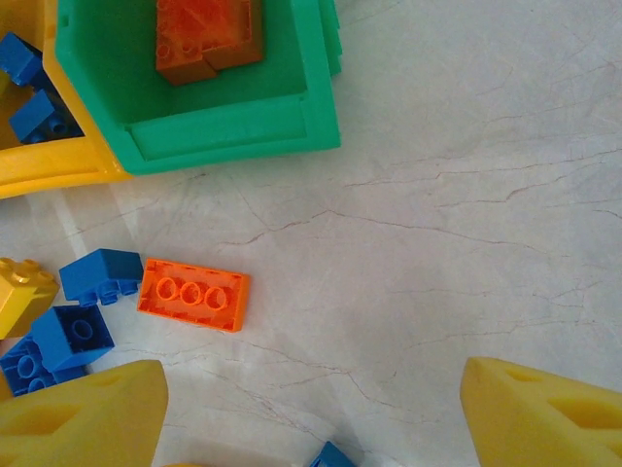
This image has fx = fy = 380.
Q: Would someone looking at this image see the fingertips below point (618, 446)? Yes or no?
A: No
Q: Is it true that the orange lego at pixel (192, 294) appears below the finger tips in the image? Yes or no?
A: No
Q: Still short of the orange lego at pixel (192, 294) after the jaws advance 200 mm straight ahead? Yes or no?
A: No
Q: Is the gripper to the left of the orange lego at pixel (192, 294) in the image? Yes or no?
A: No
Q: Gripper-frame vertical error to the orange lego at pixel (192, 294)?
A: Down 55 mm
